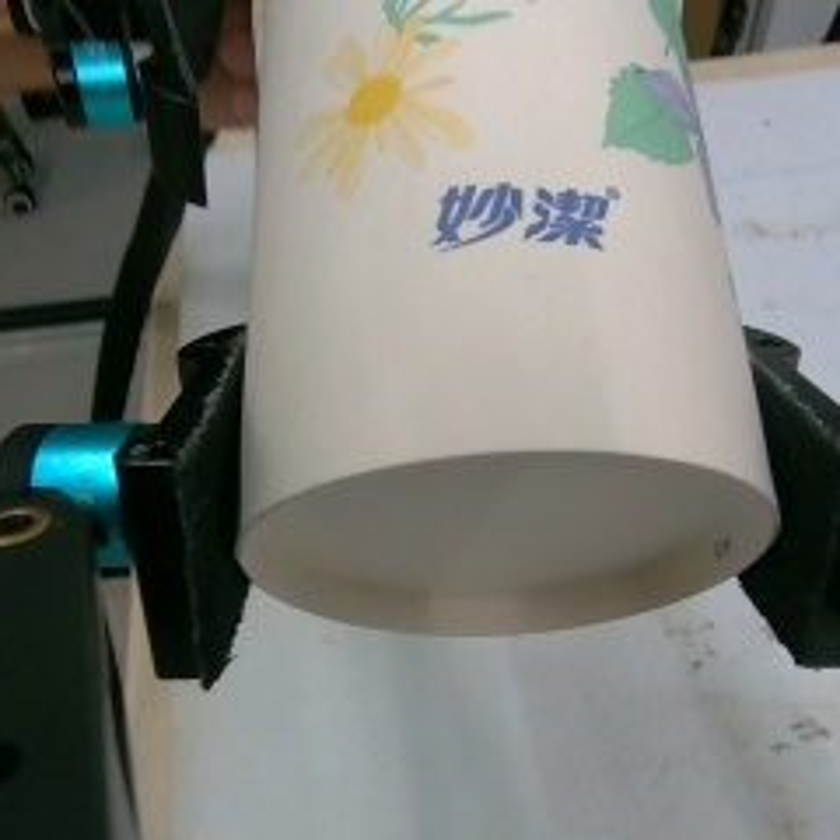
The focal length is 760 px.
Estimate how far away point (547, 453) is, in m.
0.068
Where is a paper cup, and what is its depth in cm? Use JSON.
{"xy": [509, 477], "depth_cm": 7.2}
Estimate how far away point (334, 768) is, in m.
0.195
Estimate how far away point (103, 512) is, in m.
0.083
